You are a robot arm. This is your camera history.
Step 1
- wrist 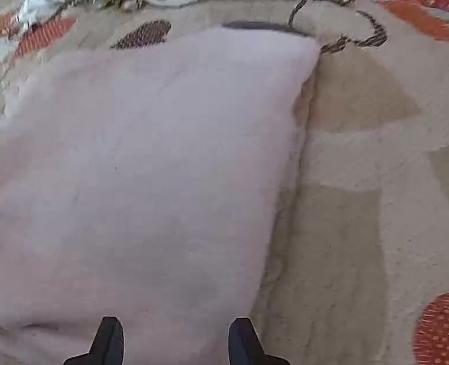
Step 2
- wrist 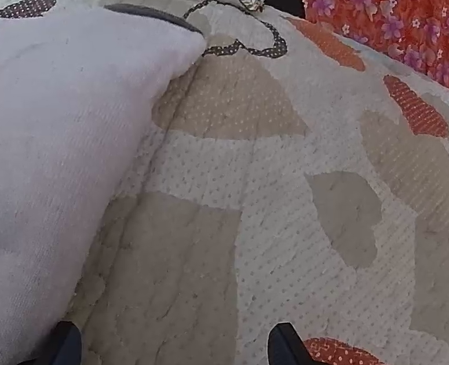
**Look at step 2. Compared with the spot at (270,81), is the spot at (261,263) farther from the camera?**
no

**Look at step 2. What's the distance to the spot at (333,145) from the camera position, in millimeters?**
242 mm

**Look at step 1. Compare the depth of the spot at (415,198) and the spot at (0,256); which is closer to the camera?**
the spot at (0,256)

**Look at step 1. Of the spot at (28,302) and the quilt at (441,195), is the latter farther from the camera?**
yes

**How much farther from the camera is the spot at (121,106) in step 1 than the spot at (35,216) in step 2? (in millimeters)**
122 mm

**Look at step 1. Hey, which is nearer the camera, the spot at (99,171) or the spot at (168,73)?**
the spot at (99,171)

